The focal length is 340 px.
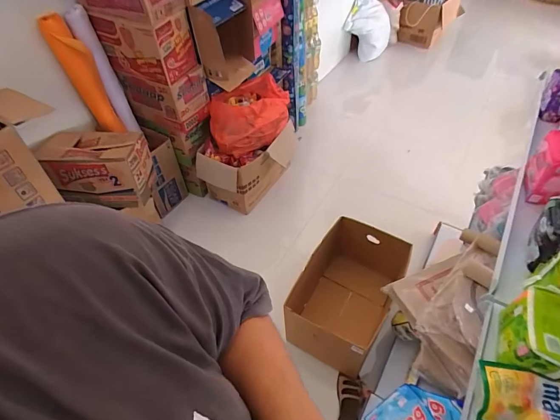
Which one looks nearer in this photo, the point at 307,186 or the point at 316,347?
the point at 316,347

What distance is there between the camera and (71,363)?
7.18 inches

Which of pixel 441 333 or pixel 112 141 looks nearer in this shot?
pixel 441 333

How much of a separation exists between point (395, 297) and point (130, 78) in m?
1.522

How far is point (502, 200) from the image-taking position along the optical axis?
1054mm

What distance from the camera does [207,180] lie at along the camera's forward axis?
175.6cm

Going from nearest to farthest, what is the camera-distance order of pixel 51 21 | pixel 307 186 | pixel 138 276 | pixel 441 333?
pixel 138 276, pixel 441 333, pixel 51 21, pixel 307 186

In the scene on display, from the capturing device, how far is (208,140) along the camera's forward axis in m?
1.705

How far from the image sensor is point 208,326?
284mm

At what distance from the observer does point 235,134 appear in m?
1.639

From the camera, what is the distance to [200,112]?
63.80 inches

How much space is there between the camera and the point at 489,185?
3.724ft

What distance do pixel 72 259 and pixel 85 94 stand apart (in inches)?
66.44

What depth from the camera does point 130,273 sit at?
212 millimetres

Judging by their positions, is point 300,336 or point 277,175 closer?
point 300,336

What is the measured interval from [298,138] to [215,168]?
1.806 feet

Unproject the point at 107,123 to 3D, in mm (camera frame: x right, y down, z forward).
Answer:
(-833, -416, 1622)

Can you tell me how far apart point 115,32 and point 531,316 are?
5.626ft

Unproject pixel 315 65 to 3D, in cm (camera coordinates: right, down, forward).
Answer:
(27.1, -109.2, 253.3)

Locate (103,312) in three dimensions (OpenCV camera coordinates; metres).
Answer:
(-0.104, 0.060, 0.197)

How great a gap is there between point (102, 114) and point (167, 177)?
44.3 cm

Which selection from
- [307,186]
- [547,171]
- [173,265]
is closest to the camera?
[173,265]

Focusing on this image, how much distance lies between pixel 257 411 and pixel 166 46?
149.5 centimetres
